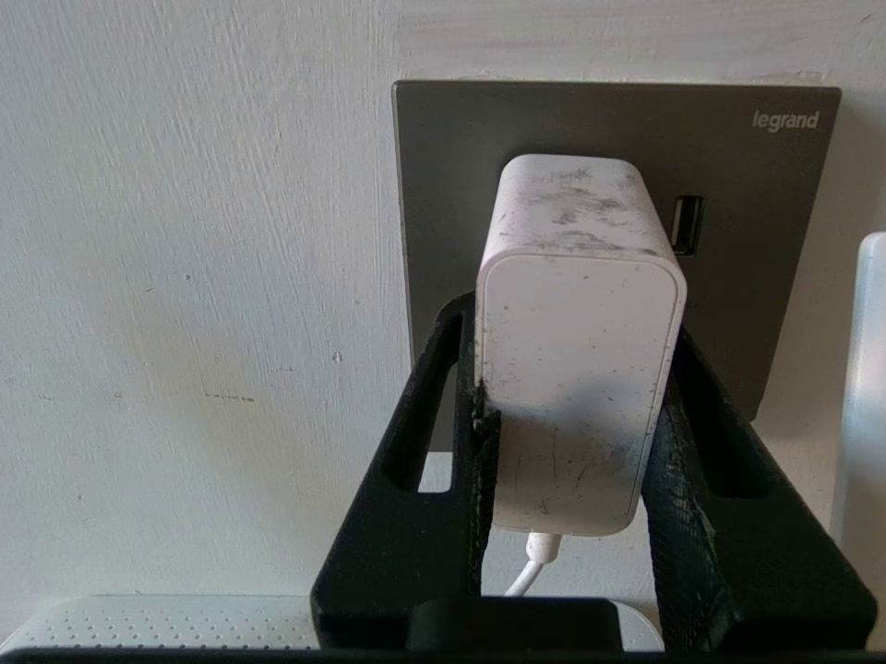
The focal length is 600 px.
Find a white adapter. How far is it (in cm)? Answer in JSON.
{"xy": [582, 289], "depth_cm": 8.8}
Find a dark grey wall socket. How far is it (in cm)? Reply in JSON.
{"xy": [722, 144], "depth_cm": 12.5}
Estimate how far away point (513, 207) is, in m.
0.100
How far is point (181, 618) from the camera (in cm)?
18.4
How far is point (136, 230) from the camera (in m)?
0.139
